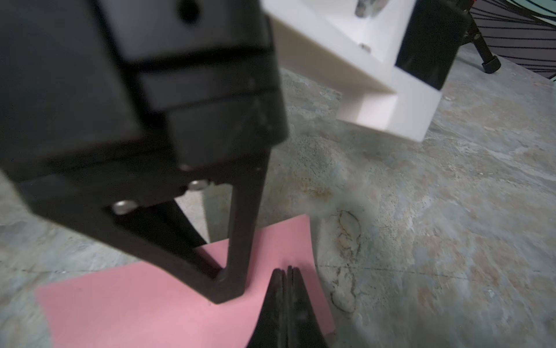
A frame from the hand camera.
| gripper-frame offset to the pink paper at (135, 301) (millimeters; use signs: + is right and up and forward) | (-71, -5, -6) |
